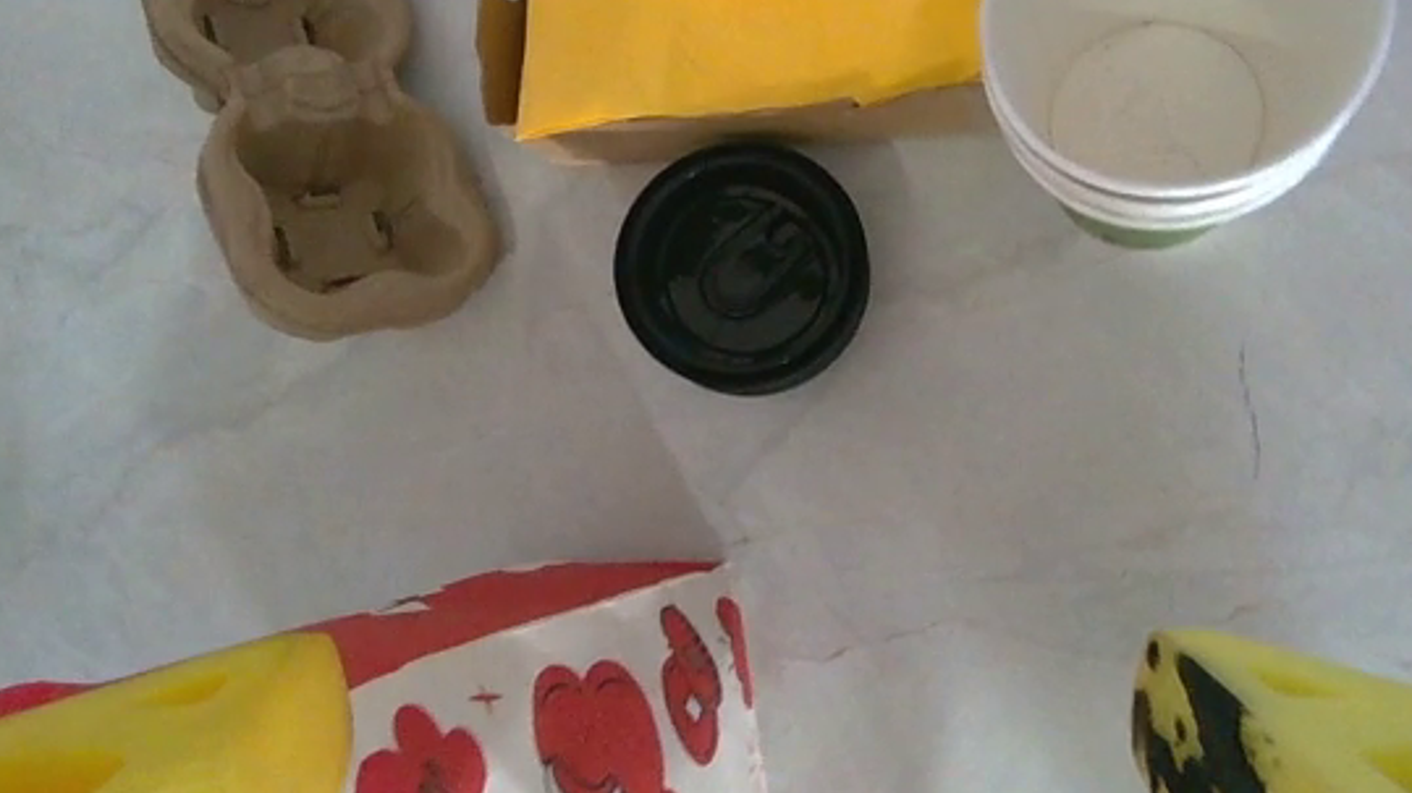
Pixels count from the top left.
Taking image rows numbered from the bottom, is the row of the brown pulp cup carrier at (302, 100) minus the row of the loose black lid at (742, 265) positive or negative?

positive

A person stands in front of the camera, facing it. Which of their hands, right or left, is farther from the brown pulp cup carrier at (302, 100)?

left

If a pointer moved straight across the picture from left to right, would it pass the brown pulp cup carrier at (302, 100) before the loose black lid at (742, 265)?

yes

